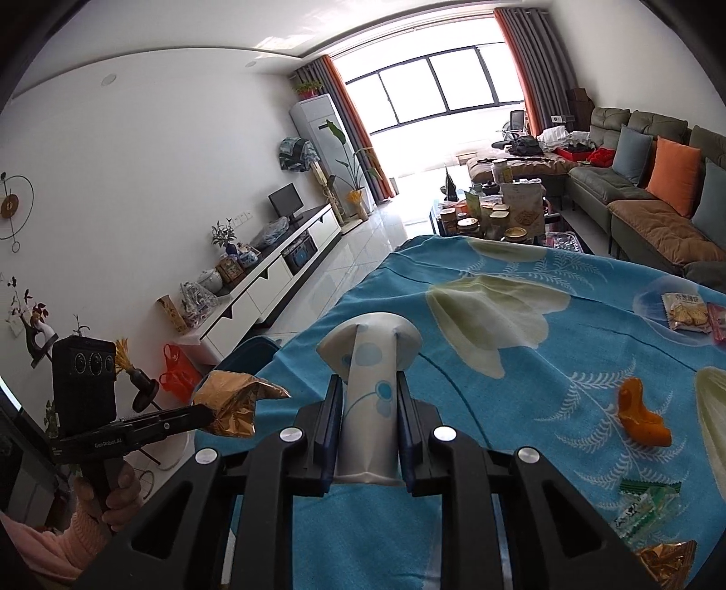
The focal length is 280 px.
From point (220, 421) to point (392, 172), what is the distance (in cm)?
496.1

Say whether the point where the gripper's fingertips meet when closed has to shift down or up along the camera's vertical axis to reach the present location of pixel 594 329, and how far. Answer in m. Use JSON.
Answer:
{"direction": "up", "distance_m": 0.022}

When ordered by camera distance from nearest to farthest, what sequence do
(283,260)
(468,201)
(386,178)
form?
(468,201) → (283,260) → (386,178)

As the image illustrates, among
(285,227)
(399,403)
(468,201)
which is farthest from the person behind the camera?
(285,227)

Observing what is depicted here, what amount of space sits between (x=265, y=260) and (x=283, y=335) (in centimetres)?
62.0

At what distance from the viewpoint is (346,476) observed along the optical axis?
0.249 feet

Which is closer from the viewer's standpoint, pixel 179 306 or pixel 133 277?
pixel 133 277

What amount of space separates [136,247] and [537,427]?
6.903ft

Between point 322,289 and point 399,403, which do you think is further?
point 322,289

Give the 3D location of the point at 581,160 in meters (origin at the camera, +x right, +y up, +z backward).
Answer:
(1.837, 1.308, -1.557)

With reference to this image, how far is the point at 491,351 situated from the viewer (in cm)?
22.7

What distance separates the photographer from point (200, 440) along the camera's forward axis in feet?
0.78

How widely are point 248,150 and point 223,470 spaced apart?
299.7 centimetres

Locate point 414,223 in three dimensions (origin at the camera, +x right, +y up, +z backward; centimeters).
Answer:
(48.9, 91.8, -268.1)

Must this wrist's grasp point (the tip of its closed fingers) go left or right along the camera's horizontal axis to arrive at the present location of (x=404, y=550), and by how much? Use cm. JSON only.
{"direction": "right", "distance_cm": 2.3}

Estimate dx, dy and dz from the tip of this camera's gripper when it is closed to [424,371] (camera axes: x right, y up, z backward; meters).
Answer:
(0.052, -0.014, -0.113)

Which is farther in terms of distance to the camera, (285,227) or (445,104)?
(445,104)

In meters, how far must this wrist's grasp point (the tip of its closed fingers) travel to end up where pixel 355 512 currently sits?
0.11

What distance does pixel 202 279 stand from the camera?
1.76 m

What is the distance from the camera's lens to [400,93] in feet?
12.31

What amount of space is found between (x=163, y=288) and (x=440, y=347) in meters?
1.96

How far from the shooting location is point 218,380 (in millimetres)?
218

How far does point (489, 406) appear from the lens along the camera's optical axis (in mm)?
190

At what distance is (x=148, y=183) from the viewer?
138.3 centimetres

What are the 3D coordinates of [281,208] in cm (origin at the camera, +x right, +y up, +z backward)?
(-84.8, 107.2, -258.9)

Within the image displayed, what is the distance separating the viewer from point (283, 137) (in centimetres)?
273.2

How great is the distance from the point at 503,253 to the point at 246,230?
94.58 inches
